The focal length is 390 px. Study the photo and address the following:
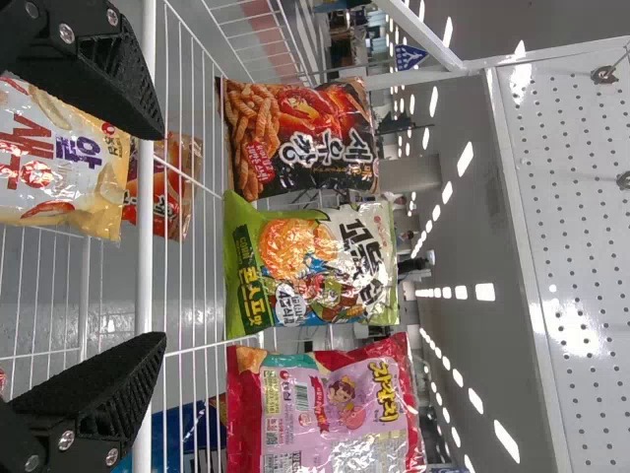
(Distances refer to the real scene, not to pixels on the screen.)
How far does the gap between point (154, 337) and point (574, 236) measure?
0.495m

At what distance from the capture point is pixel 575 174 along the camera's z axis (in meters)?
0.483

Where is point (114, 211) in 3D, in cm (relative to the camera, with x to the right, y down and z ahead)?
(-26.8, -3.0, 50.6)

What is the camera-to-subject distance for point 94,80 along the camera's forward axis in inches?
4.54

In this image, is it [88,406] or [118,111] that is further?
[118,111]

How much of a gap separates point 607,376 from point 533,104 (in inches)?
13.48

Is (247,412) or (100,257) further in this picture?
(100,257)

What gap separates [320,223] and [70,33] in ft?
1.212

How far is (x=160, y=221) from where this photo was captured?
1.858 ft

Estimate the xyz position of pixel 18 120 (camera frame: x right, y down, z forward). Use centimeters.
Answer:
(-32.2, -12.2, 41.1)

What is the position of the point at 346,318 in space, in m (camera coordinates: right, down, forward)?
(0.033, 0.103, 0.475)

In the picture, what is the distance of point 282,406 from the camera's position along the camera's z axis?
39.4 cm

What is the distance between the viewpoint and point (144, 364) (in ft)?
0.436

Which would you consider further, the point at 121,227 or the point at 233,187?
the point at 121,227

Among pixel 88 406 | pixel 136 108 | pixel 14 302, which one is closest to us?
pixel 88 406

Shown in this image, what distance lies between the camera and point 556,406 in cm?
43.6

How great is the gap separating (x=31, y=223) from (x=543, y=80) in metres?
0.656

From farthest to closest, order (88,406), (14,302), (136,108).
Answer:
(14,302), (136,108), (88,406)

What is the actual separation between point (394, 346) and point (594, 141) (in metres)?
0.363

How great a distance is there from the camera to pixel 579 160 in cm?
48.5

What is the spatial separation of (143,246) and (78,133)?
26.8 cm

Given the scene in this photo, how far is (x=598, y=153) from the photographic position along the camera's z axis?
483 mm

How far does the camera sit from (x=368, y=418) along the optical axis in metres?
0.431
